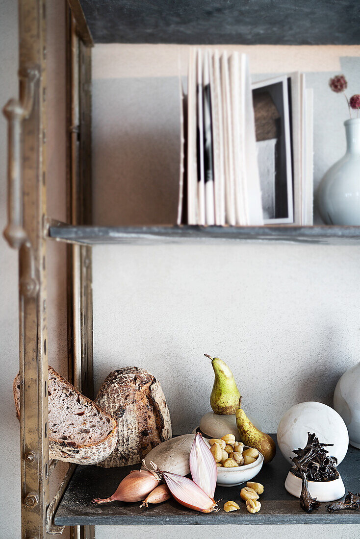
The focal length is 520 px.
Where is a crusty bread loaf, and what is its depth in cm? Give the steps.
Location: (74, 424)
Edge pixels: (18, 375), (106, 457)
Size in pixels = √((106 - 18)² + (457 - 375)²) = 120 px
Actual size ≈ 19.6 cm
Distance = focal length · actual size / size in pixels = 520 · 19.6 / 120 = 84.9 cm
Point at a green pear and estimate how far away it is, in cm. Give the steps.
Location: (254, 436)
Edge pixels: (236, 410), (272, 458)
Size in pixels = √((272 - 236)² + (458 - 410)²) = 60 px
Actual size ≈ 10.1 cm
Distance = focal length · actual size / size in pixels = 520 · 10.1 / 60 = 87.5 cm
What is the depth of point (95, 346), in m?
1.057
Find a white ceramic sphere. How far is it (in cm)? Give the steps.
Location: (311, 425)
Edge pixels: (278, 426), (347, 432)
Size in pixels = √((347 - 278)² + (432 - 426)²) = 69 px
Actual size ≈ 11.4 cm
Distance = focal length · actual size / size in pixels = 520 · 11.4 / 69 = 85.9 cm
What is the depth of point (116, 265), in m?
1.053
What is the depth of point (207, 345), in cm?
105.3
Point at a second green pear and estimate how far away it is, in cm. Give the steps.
Location: (223, 389)
Edge pixels: (218, 357), (227, 415)
Size in pixels = √((227 - 218)² + (415 - 357)²) = 59 px
Actual size ≈ 10.5 cm
Distance = focal length · actual size / size in pixels = 520 · 10.5 / 59 = 92.5 cm
